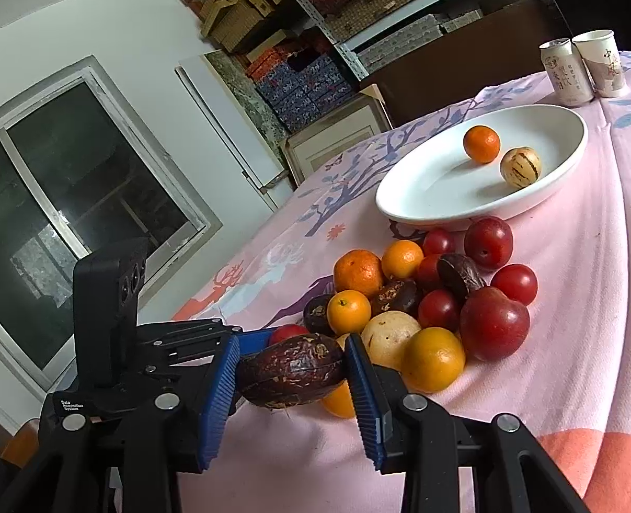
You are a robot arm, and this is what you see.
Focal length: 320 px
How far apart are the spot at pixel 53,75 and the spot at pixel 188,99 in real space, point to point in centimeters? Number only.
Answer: 75.7
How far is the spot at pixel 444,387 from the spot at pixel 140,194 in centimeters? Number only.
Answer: 153.4
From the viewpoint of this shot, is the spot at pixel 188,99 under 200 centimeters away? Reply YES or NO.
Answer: YES
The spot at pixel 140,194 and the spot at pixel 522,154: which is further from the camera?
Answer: spot at pixel 140,194
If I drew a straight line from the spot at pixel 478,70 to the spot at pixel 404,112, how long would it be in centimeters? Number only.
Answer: 37.7
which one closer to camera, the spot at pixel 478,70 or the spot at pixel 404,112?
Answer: spot at pixel 478,70
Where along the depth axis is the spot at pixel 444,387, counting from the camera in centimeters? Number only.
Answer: 15.3
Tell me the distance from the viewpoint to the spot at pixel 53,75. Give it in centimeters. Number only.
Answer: 96.5
